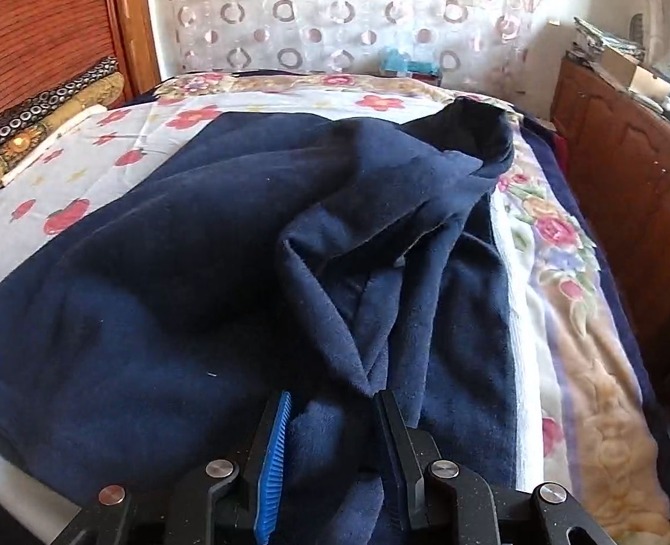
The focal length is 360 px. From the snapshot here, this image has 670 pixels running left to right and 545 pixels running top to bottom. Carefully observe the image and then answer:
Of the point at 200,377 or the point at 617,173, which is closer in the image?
the point at 200,377

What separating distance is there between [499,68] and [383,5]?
681 millimetres

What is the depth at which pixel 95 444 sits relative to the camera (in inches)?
4.26

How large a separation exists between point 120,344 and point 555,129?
2074 mm

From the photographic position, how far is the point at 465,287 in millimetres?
162

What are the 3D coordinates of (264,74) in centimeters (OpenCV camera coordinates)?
(-28.1, -81.5, 131.2)

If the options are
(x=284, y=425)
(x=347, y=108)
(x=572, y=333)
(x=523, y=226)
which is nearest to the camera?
(x=284, y=425)

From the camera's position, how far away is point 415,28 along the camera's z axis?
1.560m

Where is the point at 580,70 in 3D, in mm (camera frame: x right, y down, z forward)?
(1161, -1009, 1242)

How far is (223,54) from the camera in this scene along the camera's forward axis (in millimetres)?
1805

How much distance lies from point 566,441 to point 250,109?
1.805ft

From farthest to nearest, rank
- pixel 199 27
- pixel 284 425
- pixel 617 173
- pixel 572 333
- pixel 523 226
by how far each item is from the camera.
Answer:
pixel 199 27
pixel 617 173
pixel 523 226
pixel 572 333
pixel 284 425

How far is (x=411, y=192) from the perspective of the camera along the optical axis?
155mm

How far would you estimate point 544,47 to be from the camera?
55.53 inches

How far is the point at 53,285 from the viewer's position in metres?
0.150

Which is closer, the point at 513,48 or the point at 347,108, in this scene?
the point at 347,108

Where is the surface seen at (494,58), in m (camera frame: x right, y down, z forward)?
(0.824, -1.144, 1.533)

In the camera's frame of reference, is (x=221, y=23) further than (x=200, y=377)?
Yes

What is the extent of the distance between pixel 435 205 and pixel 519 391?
89 mm

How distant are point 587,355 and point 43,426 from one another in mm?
591

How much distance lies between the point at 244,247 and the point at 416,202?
77mm

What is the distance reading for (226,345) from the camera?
0.150m

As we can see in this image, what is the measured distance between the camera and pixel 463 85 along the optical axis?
1684mm
